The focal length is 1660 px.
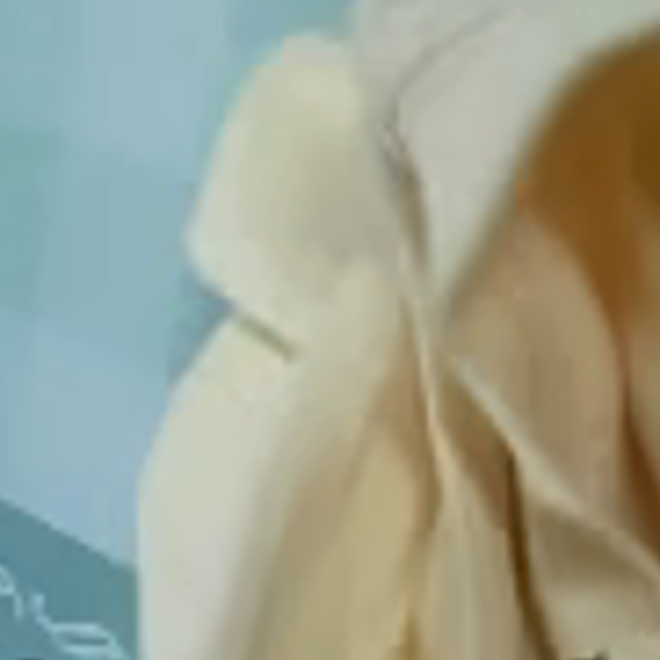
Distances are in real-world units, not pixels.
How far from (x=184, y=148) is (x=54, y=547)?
89mm

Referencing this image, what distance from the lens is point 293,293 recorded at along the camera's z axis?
290 millimetres

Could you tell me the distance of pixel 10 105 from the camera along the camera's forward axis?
347mm

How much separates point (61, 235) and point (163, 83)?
0.042 m

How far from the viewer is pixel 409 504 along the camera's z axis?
266 millimetres

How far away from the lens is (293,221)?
291mm

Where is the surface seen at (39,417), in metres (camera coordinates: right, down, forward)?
(-0.060, 0.018, 0.344)

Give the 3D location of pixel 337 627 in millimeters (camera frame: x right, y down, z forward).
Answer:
(1, 48, 268)

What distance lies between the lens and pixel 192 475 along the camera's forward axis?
30.7cm

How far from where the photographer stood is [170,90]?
12.42 inches

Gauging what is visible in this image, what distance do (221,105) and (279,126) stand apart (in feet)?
0.062

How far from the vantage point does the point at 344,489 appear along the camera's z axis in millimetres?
268

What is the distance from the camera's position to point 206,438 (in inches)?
12.03

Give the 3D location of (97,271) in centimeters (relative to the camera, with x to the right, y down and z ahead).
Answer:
(-4.6, -1.2, 33.0)

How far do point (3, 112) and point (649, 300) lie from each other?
0.529 ft

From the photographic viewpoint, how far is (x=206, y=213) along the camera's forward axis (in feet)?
1.003

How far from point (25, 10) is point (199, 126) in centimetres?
5.8
